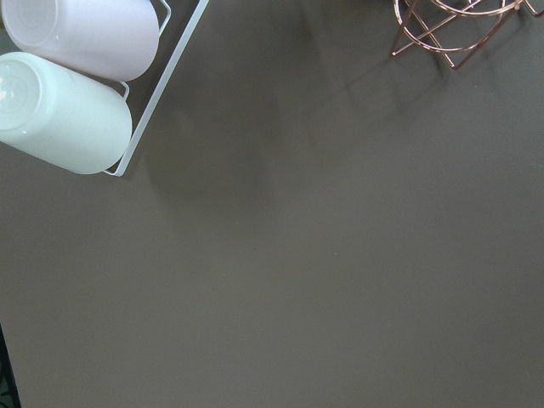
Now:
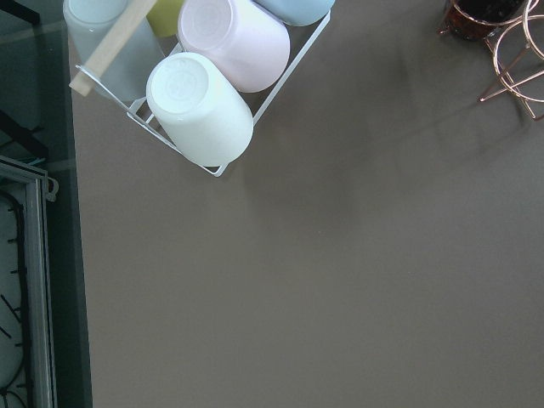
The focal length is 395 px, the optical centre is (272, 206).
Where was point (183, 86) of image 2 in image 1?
[12, 94]
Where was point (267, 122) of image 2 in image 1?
[165, 108]
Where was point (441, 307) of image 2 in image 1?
[372, 285]
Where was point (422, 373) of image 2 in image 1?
[359, 355]
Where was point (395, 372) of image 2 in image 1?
[332, 358]
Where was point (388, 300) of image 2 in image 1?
[317, 285]
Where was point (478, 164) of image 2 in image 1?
[397, 126]
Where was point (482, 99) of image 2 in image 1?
[394, 54]
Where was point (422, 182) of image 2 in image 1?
[340, 154]
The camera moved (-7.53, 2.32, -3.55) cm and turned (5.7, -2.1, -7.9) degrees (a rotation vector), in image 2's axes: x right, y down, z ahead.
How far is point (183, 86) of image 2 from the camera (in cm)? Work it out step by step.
Match in image 1: (12, 94)
Lens distortion: small
Corrected for the turn = (12, 94) rotated by (-5.7, 2.1, 7.9) degrees = (53, 106)
Shift in x = 53 - 183 = -130 px
Pixels from centre = 53 - 272 = -219 px
Depth = (focal length * move right - pixels from centre * move ahead) / shift = (395 * (-7.53) - (-219) * (-3.55)) / (-130) = (-2974.35 - 777.45) / (-130) = -3751.8 / (-130) = 28.9 cm
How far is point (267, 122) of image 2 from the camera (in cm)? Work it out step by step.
Match in image 1: (165, 108)
Lens distortion: small
Corrected for the turn = (165, 108) rotated by (-5.7, 2.1, 7.9) degrees = (194, 137)
Shift in x = 194 - 267 = -73 px
Pixels from centre = 194 - 272 = -78 px
Depth = (focal length * move right - pixels from centre * move ahead) / shift = (395 * (-7.53) - (-78) * (-3.55)) / (-73) = (-2974.35 - 276.9) / (-73) = -3251.25 / (-73) = 44.5 cm
